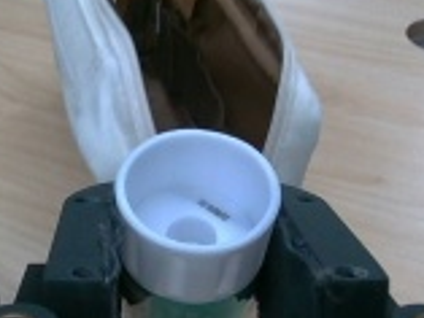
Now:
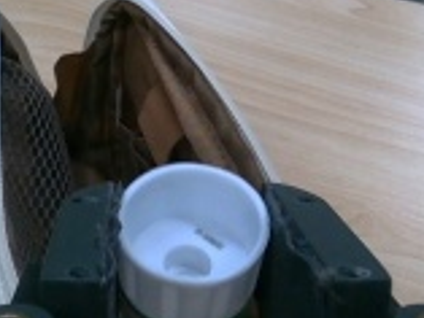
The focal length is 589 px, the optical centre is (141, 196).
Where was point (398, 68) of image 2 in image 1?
[370, 11]
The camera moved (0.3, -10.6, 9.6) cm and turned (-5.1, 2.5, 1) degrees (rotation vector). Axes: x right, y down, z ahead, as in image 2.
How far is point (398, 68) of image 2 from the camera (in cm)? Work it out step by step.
Match in image 1: (370, 11)
Lens distortion: small
With the camera's turn undone = (370, 11) rotated by (5.1, -2.5, -1) degrees = (344, -49)
Disparity in y = -49 - 68 = -117 px
Pixels from centre = -49 - 196 = -245 px
Depth = (focal length × move down - pixels from centre × move ahead) / disparity = (589 × (-10.6) - (-245) × 9.6) / (-117) = (-6243.4 - (-2352)) / (-117) = -3891.4 / (-117) = 33.3 cm
